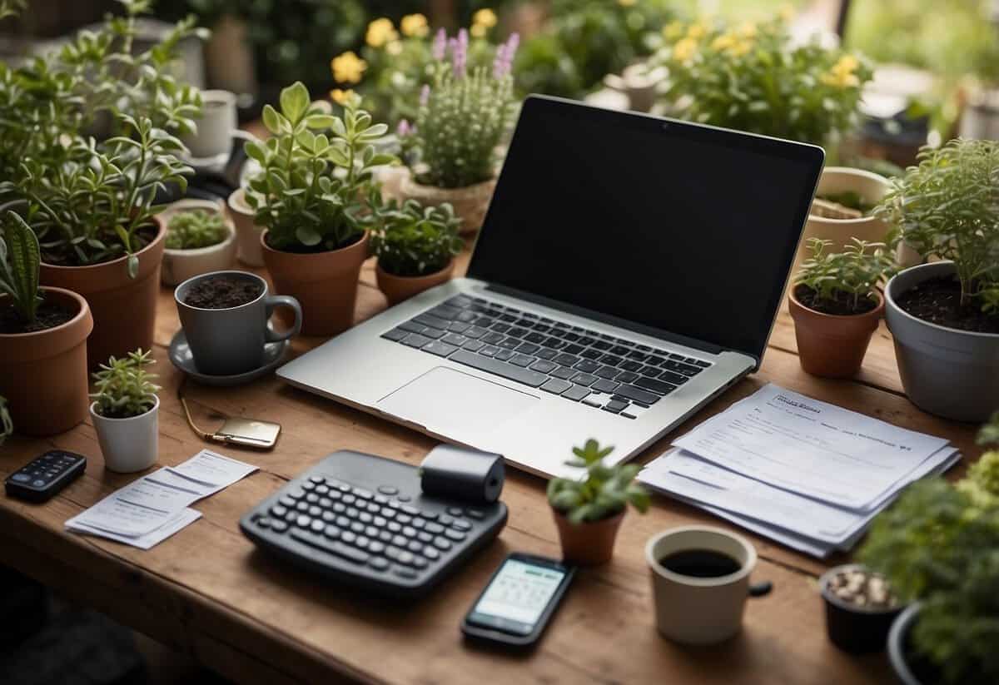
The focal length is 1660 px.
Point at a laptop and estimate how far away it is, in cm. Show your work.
Location: (589, 291)
Endpoints: (370, 411), (821, 156)
Apparent size = √((821 − 370)² + (411 − 156)²) = 518 px
True size ≈ 42.5 cm
Depth = focal length × true size / apparent size = 1660 × 42.5 / 518 = 136.2 cm
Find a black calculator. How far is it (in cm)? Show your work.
Location: (371, 524)
Endpoints: (248, 513), (494, 536)
Apparent size = √((494 − 248)² + (536 − 513)²) = 247 px
True size ≈ 17.1 cm
Depth = focal length × true size / apparent size = 1660 × 17.1 / 247 = 114.9 cm
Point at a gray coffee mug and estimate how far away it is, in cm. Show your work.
Location: (233, 328)
Endpoints: (185, 335), (300, 316)
Apparent size = √((300 − 185)² + (335 − 316)²) = 117 px
True size ≈ 9.5 cm
Depth = focal length × true size / apparent size = 1660 × 9.5 / 117 = 134.8 cm
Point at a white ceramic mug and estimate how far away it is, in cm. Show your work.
Location: (700, 594)
Endpoints: (699, 525), (701, 644)
Apparent size = √((701 − 699)² + (644 − 525)²) = 119 px
True size ≈ 7.7 cm
Depth = focal length × true size / apparent size = 1660 × 7.7 / 119 = 107.4 cm
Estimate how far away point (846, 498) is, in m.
1.172
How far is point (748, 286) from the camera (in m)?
1.337
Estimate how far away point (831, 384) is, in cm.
133.9
